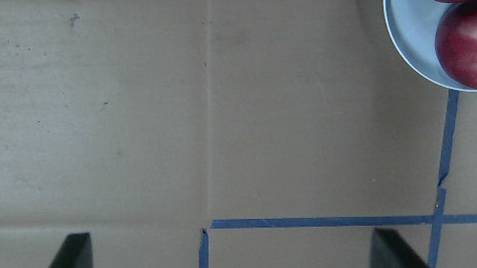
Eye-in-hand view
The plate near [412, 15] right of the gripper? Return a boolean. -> True
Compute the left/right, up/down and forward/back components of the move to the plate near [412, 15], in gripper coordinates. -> Right 7.1 in, up 3.5 in and forward 10.0 in
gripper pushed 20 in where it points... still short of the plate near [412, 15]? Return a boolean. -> False
